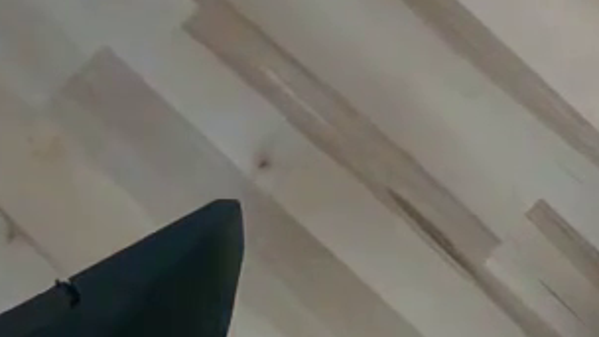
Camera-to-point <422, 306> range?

About 31 cm.

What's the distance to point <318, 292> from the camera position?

About 31 cm.

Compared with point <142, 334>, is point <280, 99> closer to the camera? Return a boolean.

False

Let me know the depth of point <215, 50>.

About 31 cm.

